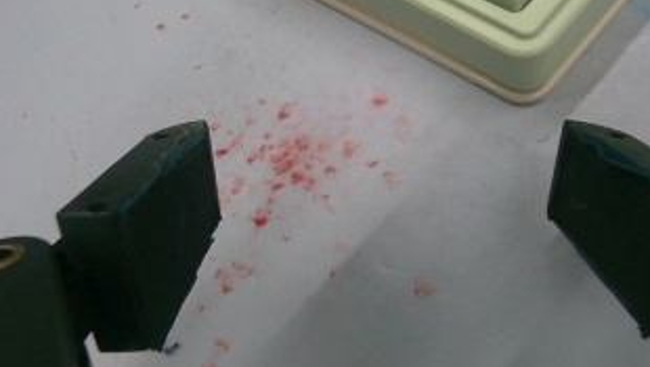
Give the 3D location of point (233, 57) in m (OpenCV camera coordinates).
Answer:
(-0.033, -0.046, 0.170)

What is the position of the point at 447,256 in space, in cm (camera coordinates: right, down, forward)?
(3.1, 1.8, 11.1)

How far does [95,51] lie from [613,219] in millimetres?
207

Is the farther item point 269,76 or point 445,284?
point 269,76

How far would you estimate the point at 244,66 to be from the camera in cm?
16.6

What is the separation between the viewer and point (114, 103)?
185 mm

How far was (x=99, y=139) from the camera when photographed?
0.179 metres

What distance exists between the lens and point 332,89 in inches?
5.76

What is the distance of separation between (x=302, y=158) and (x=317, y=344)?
5.4cm

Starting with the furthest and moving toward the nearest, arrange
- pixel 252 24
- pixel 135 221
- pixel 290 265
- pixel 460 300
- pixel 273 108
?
pixel 252 24
pixel 273 108
pixel 290 265
pixel 460 300
pixel 135 221

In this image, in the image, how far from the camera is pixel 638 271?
0.241 ft

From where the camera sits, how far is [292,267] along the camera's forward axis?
127 millimetres

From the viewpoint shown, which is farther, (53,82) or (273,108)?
(53,82)

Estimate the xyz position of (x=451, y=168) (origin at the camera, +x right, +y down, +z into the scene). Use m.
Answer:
(0.034, -0.004, 0.120)

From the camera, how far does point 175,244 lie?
87mm

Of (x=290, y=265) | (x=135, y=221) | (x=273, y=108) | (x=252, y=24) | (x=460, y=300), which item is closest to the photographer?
(x=135, y=221)

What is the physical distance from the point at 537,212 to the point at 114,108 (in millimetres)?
158

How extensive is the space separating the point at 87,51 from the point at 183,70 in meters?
0.060

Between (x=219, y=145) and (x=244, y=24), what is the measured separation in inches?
2.06

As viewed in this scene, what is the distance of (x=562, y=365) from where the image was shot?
0.304 ft

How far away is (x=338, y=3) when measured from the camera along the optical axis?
0.155 metres

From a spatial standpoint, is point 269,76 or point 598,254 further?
point 269,76

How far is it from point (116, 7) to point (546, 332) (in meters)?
0.216
